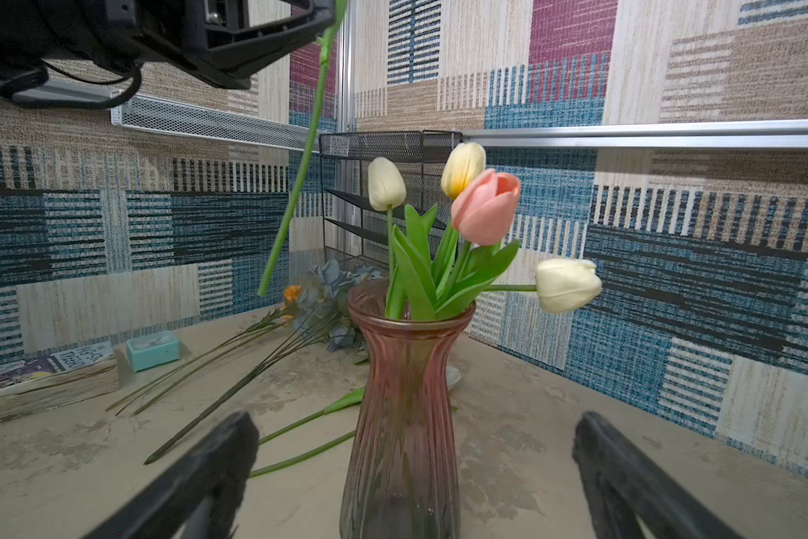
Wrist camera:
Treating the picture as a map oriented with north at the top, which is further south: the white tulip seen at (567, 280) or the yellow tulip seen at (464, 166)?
the white tulip

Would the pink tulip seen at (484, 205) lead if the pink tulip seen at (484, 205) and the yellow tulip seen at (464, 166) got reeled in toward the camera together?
yes

